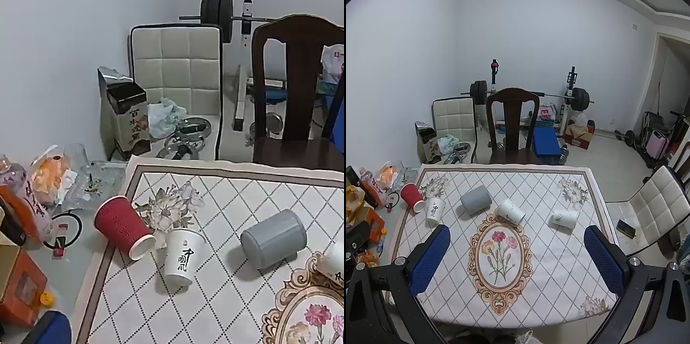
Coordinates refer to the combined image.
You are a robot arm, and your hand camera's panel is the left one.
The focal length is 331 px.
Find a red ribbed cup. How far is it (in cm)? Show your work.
Location: (124, 226)
Endpoints: (102, 204), (149, 251)
Size in the image = √((149 - 102)² + (251 - 204)²) = 66 px
Actual size ≈ 13.2 cm
Depth = focal length · actual size / size in the image = 331 · 13.2 / 66 = 66.2 cm
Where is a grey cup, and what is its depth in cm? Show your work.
Location: (274, 239)
Endpoints: (264, 220), (284, 261)
Size in the image = √((284 - 264)² + (261 - 220)²) = 46 px
Actual size ≈ 8.6 cm
Depth = focal length · actual size / size in the image = 331 · 8.6 / 46 = 61.9 cm
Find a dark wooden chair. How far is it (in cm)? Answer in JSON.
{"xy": [303, 93], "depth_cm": 125.4}
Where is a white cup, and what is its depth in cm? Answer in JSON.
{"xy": [343, 267], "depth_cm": 56.1}
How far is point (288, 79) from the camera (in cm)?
123.3
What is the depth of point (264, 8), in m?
1.907
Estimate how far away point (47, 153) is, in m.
0.769
